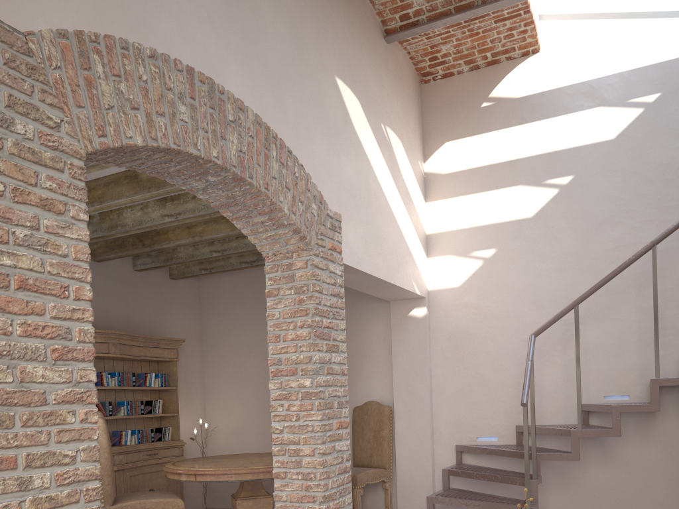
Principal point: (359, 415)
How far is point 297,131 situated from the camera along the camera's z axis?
151 inches

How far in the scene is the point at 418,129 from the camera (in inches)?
232

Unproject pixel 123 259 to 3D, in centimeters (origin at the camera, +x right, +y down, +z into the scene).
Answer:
(-245, -162, 624)

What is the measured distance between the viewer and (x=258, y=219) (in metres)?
3.75

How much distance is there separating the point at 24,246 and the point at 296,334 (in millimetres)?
2059

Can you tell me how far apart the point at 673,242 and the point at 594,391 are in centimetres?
140

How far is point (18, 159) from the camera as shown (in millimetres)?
2108

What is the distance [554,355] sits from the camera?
5542mm

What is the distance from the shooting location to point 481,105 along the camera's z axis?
5750mm

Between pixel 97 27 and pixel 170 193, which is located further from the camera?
pixel 170 193

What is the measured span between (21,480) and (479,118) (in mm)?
5327

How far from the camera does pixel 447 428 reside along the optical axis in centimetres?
601

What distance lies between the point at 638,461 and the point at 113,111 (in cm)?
475

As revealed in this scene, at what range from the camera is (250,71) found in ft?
11.1

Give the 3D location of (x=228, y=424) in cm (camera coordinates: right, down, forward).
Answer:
(-157, 11, 720)

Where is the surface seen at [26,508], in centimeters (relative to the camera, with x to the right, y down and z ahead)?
(-116, 32, 210)

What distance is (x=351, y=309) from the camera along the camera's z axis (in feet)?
21.1

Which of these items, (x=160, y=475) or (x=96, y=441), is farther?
(x=160, y=475)

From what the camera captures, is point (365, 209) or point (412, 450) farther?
point (412, 450)

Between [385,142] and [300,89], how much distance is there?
1.41 metres

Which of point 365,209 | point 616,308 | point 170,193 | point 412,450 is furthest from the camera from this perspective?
point 412,450

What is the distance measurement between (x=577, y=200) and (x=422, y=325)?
1.80m

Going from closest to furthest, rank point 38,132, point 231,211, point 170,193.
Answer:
1. point 38,132
2. point 231,211
3. point 170,193
